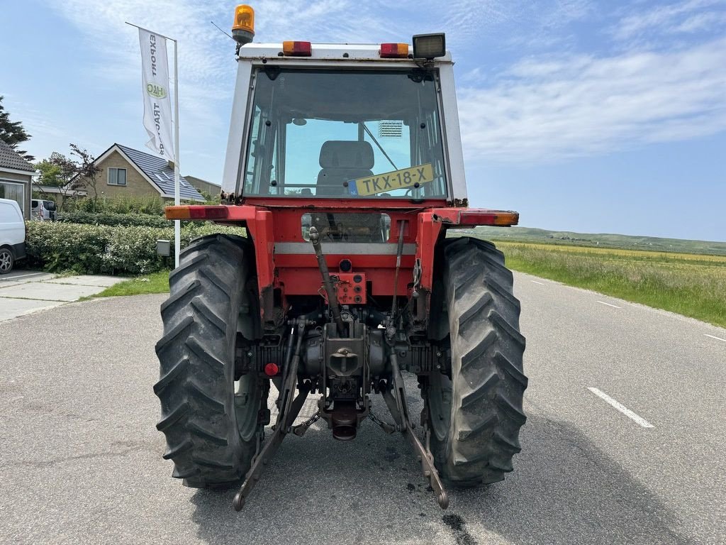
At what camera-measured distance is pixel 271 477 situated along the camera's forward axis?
3.35m

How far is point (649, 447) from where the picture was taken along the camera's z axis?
4156 millimetres

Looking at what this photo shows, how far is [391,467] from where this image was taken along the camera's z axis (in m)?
3.54

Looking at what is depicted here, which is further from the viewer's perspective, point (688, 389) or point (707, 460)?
point (688, 389)

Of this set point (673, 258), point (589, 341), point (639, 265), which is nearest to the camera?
point (589, 341)

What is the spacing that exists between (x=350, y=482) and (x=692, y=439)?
3.10m

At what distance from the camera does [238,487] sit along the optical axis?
3.17m

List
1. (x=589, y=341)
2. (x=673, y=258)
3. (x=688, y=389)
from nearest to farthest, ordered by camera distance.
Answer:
(x=688, y=389), (x=589, y=341), (x=673, y=258)

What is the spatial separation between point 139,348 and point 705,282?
18.3 m

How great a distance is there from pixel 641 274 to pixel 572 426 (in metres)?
17.3

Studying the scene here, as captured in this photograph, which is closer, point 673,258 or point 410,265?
point 410,265

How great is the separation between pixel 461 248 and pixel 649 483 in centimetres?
214

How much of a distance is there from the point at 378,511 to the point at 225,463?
0.94m

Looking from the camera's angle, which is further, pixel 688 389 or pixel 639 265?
pixel 639 265

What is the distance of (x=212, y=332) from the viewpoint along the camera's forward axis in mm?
2686

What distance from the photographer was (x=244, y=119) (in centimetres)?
344

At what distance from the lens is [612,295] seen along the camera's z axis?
52.3 ft

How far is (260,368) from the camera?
11.0 feet

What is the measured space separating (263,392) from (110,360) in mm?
3648

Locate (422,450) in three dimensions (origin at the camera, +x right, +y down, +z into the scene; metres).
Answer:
(0.33, 0.99, 2.82)

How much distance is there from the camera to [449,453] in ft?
9.35

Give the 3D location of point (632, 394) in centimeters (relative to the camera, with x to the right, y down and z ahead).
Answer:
(297, 135, 562)

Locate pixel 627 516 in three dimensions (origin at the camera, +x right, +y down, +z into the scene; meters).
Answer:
(1.58, 1.45, 3.04)
